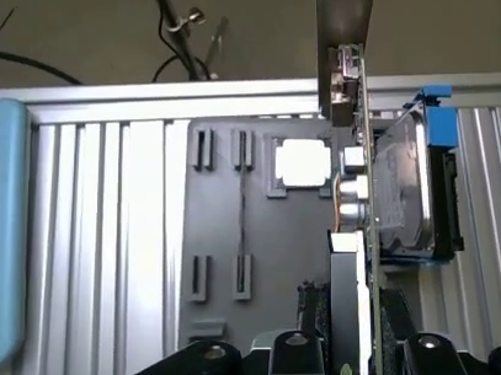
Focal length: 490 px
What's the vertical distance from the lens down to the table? approximately 44.8 cm
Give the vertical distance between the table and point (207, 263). approximately 1.5 cm
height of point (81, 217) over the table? approximately 0.0 cm
